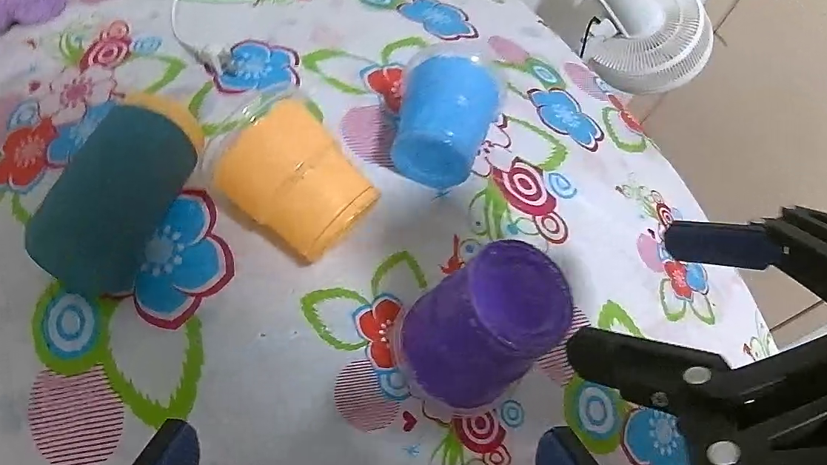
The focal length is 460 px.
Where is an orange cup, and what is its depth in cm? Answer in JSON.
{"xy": [290, 179], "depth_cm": 21.6}
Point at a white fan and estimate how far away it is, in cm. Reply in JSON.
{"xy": [649, 27], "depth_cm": 60.2}
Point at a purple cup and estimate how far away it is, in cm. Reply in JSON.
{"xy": [484, 323], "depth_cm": 17.5}
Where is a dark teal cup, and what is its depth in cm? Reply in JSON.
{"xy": [109, 201], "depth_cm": 19.8}
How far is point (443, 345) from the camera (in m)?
0.202
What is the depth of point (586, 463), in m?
0.090
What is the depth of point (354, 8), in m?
0.393
